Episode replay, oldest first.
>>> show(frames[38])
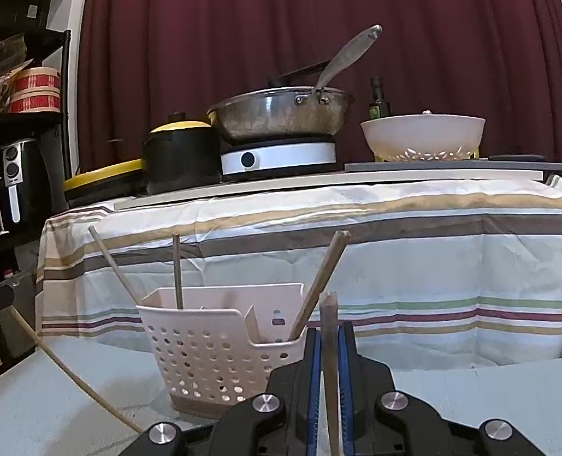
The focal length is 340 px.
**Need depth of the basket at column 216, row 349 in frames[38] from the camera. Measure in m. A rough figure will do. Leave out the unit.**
0.32

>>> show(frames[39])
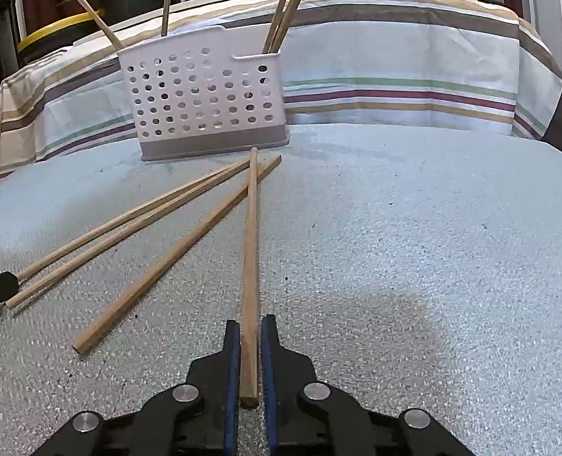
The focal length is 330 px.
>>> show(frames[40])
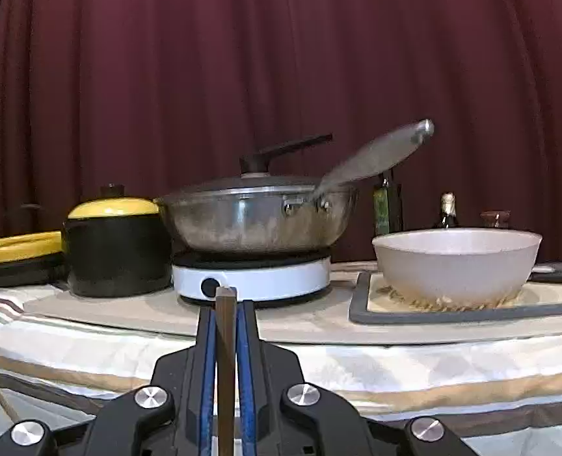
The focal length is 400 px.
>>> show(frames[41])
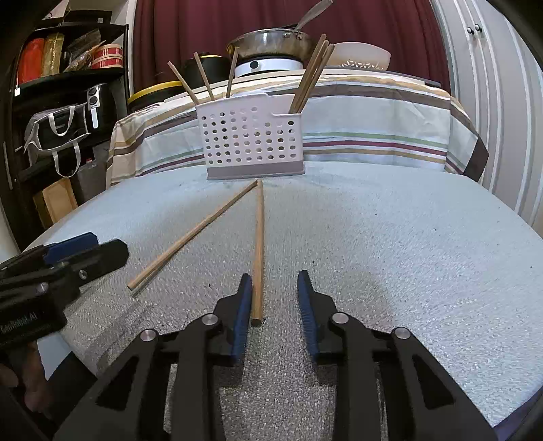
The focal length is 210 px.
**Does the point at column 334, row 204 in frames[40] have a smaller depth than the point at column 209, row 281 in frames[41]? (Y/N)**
N

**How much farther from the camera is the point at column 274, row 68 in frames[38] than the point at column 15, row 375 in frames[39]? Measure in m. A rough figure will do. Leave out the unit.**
0.90

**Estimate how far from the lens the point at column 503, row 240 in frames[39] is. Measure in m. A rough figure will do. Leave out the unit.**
0.17

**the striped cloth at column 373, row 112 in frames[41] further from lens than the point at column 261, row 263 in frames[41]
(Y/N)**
Y

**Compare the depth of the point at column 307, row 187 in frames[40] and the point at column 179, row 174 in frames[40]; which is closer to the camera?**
point at column 307, row 187 in frames[40]

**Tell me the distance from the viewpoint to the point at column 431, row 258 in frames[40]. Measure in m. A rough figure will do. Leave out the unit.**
0.41

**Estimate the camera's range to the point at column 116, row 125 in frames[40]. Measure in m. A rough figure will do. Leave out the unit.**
0.99

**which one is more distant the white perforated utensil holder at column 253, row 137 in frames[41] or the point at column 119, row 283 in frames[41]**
white perforated utensil holder at column 253, row 137 in frames[41]

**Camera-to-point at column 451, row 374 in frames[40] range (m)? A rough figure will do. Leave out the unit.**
0.36

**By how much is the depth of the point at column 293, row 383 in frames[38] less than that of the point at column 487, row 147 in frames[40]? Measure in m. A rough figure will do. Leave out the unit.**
0.71

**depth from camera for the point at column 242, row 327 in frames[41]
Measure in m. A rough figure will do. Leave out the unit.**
0.08

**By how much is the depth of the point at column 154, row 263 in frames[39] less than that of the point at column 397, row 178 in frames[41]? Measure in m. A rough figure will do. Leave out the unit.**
0.12

